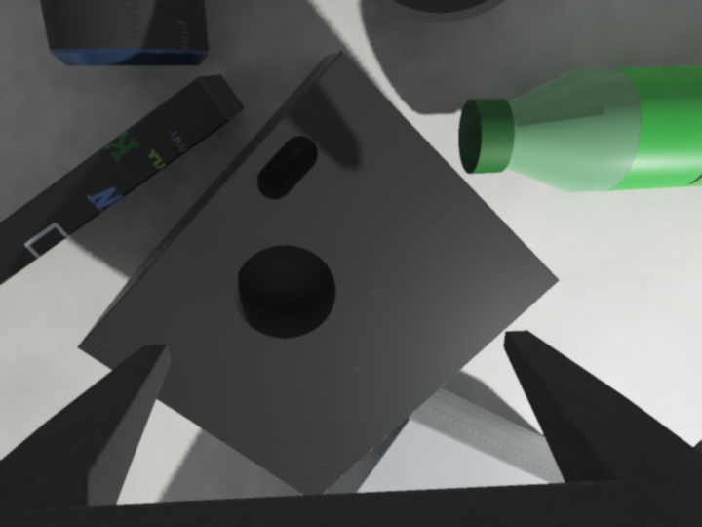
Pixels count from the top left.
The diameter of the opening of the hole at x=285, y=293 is 0.034 meters.
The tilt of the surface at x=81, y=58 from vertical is 40 deg.
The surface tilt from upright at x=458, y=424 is 0 deg.
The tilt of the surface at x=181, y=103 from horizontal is 0 deg.
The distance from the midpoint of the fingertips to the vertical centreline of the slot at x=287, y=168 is 0.047 meters.
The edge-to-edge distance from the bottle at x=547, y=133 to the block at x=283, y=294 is 0.007 meters.
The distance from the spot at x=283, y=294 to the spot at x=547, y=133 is 0.118 meters.
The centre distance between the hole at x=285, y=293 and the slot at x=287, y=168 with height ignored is 0.042 meters.
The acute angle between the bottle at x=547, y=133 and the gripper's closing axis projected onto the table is 0 deg.
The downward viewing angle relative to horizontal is 68 deg.
